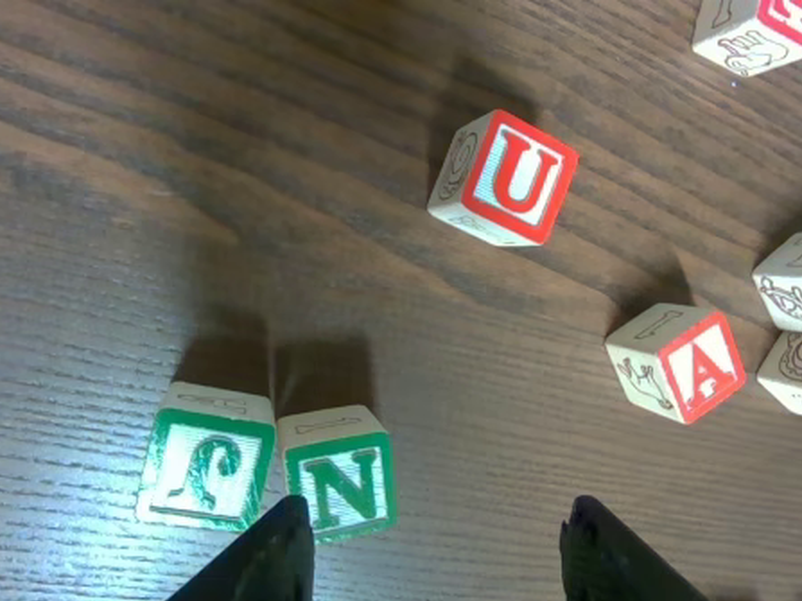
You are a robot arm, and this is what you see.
(1) How much is the width of the green-edged cube @ column 334, row 440 in millimetres? A rough figure will do. Say it as you would aloud.
Solution: twenty-eight millimetres
